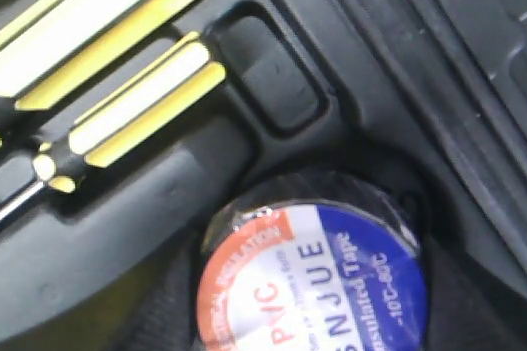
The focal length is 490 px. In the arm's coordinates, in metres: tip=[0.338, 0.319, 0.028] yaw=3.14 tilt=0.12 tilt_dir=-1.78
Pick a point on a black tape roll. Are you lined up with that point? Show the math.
Black tape roll: at (313, 299)
Where the gripper would land: (303, 281)
Gap right in the image ~ 0.001 m
Gap up in the image ~ 0.004 m
Image right, in the arm's axes = (cos(yaw), sin(yaw)) = (cos(3.14), sin(3.14)) = (-1.000, 0.002)
Image up, in the arm's axes = (-sin(yaw), cos(yaw)) = (-0.002, -1.000)
Move = gap right * image right + gap up * image up = 0.001 * (-1.000, 0.002) + 0.004 * (-0.002, -1.000) = (-0.001, -0.004) m
Target = tip + move = (0.338, 0.319) + (-0.001, -0.004) = (0.337, 0.315) m
Distance to move = sqrt((-0.001)**2 + (-0.004)**2) = 0.004 m
Lined up (within 0.02 m)? 0.004 < 0.02, so yes
